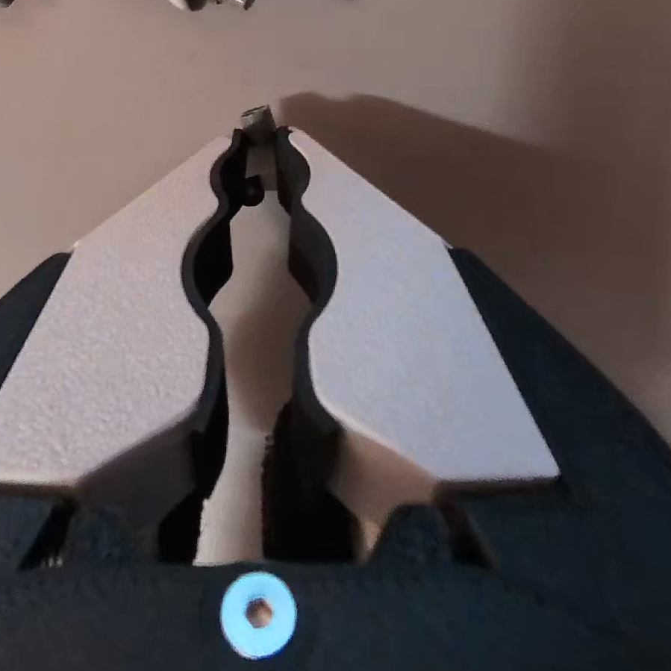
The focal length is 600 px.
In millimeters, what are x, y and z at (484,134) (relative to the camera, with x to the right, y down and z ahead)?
(41, -58, 166)

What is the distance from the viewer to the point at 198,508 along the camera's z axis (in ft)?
0.582

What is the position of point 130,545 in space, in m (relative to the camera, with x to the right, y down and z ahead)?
(-0.020, 0.019, 0.062)

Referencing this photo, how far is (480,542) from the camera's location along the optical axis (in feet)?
0.217

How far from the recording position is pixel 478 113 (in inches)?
6.50

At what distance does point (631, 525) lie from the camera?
0.226 ft

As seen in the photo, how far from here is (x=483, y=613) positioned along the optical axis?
0.058 metres

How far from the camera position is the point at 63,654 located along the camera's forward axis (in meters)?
0.052

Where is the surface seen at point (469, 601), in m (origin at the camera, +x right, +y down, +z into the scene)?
(0.010, 0.020, 0.058)

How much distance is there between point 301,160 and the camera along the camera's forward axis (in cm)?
11.6

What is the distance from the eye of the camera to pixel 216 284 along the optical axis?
0.342 feet

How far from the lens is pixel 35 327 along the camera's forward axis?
79 millimetres
